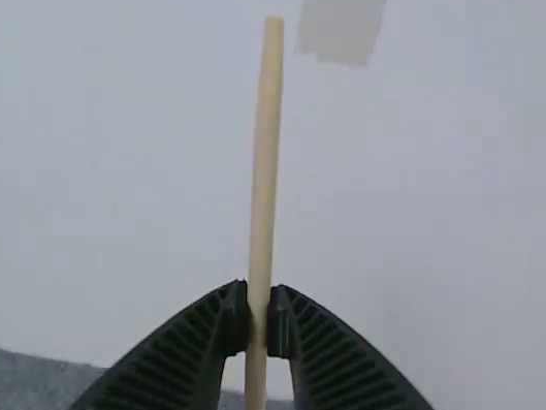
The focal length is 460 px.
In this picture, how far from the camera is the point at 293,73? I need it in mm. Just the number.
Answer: 355
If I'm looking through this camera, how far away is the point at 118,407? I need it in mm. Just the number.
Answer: 82
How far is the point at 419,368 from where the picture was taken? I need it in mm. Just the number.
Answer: 449
